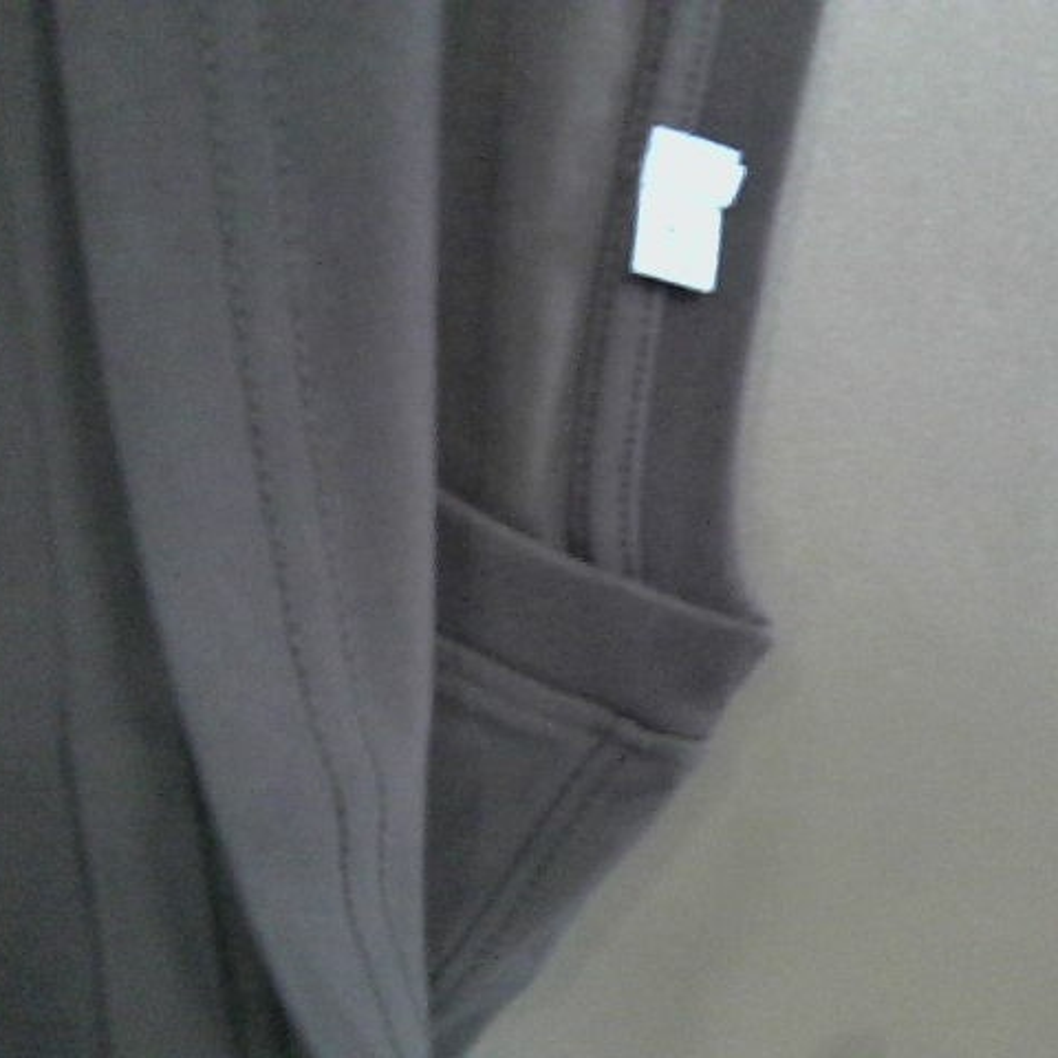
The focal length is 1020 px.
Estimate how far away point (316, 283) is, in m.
0.125
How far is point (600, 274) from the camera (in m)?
0.134
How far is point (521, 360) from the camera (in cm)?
13.4
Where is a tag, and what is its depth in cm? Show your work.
Position in the image: (691, 177)
Opposite edges: (663, 281), (702, 139)
Size in pixels = sqrt((702 - 663)^2 + (281 - 139)^2) = 147 px
Actual size: about 1.9 cm
Distance from the camera = focal length * actual size / size in pixels = 1020 * 1.9 / 147 = 13.2 cm
